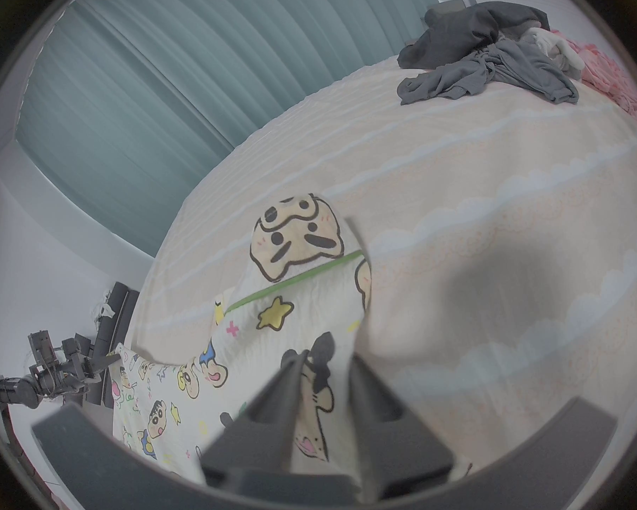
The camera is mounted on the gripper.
What margin of depth does point (292, 92) have over point (351, 93), in millimetres? 505 millimetres
Figure out the depth difference between point (307, 187) and the closer point (400, 317)
Measure in millimetres. 113 millimetres
What's the distance to point (347, 177) from the camera position, in millimetres? 162 millimetres
Is point (380, 212) nearer than 200 millimetres to the camera or not? Return a boolean. True
Give me the direct distance from point (292, 92) to point (400, 317). Measure in millimetres. 1273 millimetres
How far away does point (390, 189) sit from the point where this was shot, in millimetres? 126 millimetres
